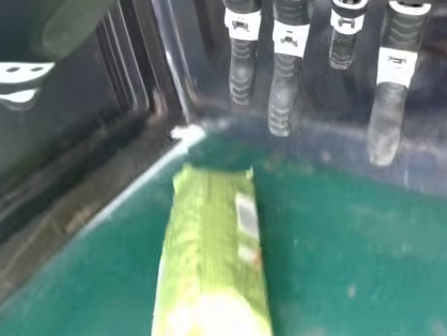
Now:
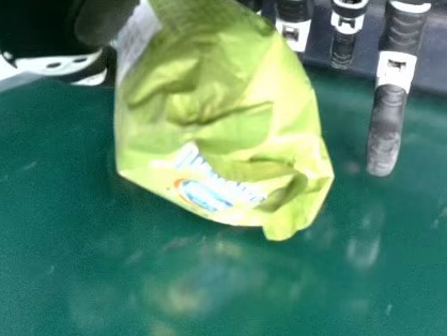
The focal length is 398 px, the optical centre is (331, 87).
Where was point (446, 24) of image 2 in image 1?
[427, 145]
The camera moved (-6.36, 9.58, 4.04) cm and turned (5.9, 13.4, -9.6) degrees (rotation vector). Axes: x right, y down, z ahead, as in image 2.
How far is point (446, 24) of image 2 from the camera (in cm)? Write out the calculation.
Same point in image 1: (427, 145)
Lens distortion: small
Corrected for the turn = (427, 145) rotated by (-5.9, -13.4, 9.6) degrees = (319, 193)
Shift in y = 193 - 24 = 169 px
Pixels from centre = 193 - 87 = 106 px
Depth = (focal length * move down - pixels from centre * move ahead) / shift = (398 * 9.58 - 106 * 4.04) / 169 = (3812.84 - 428.24) / 169 = 3384.6 / 169 = 20.0 cm
